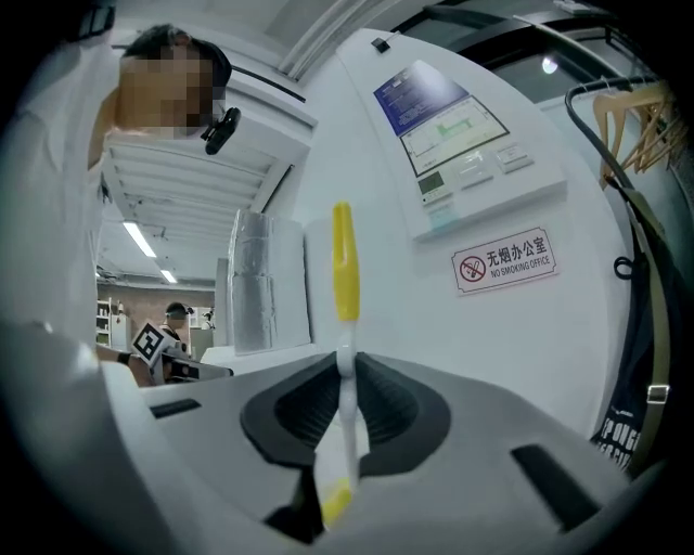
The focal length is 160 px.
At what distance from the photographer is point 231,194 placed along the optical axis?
1627 mm

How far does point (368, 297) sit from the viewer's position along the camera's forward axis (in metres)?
0.58

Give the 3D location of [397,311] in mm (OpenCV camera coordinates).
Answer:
(149, 117, 500)

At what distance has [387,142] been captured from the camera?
519mm

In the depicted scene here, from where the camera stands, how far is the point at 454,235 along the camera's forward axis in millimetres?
396

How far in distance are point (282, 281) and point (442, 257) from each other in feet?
2.23

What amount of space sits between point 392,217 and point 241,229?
0.67 metres

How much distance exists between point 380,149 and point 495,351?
815mm

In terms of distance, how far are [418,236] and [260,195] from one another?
1.93 metres

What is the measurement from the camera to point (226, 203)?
172.9 centimetres

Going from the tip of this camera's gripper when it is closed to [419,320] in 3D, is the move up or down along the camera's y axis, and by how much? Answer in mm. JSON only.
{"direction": "down", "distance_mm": 80}

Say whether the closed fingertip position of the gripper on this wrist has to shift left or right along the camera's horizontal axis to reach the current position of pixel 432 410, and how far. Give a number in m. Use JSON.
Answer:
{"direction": "right", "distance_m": 0.036}

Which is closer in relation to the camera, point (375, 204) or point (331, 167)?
point (375, 204)

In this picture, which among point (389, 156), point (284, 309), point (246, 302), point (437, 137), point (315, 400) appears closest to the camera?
point (315, 400)

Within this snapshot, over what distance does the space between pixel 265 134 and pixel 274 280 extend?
3.473ft

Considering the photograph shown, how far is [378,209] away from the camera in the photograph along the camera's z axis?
58.4cm

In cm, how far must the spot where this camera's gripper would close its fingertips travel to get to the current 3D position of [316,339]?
74.7

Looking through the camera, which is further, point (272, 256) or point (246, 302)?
point (272, 256)

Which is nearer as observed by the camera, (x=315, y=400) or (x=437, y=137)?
(x=315, y=400)

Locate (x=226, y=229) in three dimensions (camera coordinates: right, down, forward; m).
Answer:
(-1.990, -0.728, 2.217)

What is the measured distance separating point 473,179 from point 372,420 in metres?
0.49

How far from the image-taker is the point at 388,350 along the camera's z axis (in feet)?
1.65

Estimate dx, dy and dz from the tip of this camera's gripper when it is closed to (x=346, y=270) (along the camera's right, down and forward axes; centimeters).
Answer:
(0.4, -5.6, 0.7)

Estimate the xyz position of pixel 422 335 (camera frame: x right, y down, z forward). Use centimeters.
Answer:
(20.8, 17.6, 43.4)

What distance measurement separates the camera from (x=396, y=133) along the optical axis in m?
0.49

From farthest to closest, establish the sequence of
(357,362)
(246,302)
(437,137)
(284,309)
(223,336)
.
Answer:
1. (223,336)
2. (284,309)
3. (246,302)
4. (437,137)
5. (357,362)

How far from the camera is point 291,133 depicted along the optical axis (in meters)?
0.95
